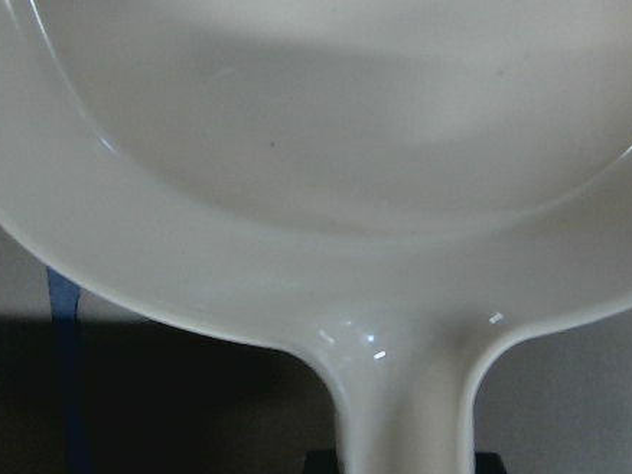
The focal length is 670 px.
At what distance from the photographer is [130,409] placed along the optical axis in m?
0.241

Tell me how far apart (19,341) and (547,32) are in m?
0.199

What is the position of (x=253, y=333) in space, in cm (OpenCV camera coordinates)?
(-1.5, 2.3, 15.8)

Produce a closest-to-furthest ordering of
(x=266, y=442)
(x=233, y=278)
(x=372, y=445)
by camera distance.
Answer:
(x=372, y=445) < (x=233, y=278) < (x=266, y=442)

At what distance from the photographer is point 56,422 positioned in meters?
0.243

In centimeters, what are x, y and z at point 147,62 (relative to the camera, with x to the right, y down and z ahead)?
(-4.9, -5.1, 20.2)

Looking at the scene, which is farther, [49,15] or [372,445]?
[49,15]

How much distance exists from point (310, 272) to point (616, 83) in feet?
0.349

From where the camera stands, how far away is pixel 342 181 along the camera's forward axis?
0.664ft

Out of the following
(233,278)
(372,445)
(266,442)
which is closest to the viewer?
(372,445)

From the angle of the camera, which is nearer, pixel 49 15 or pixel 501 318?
pixel 501 318

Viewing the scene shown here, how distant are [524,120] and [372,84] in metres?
0.046

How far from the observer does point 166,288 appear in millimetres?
170

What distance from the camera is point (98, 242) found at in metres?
0.177

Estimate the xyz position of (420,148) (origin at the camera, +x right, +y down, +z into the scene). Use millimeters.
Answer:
(31, -26, 198)

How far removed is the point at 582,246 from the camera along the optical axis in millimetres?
174

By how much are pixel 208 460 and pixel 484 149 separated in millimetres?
148

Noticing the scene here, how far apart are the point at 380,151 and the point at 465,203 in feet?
0.097

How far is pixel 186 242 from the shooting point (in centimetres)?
19.3

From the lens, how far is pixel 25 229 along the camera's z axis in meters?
0.163

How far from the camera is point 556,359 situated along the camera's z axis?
0.757 ft

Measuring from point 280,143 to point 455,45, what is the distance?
59mm
